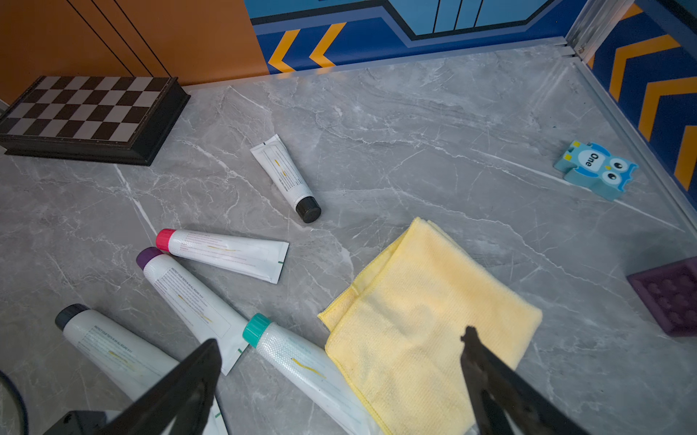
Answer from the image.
[request] Should the hand be moved left or right to match up with the teal-capped tube at (301, 361)?
[reply] left
[request] Measure the sideways offset of the folded yellow cloth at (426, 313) from the jaws.
[reply] 3.4 inches right
[request] Which way should the end effector shift to line up with the purple-capped tube at (189, 297), left or right?
[reply] left
[request] In the approach direction, what's the distance between the fingertips and the folded yellow cloth?
[reply] 4.8 inches
[request] How far in front of the end effector tip, along its axis, is the teal-capped tube at (301, 361)?
[reply] 3.4 inches
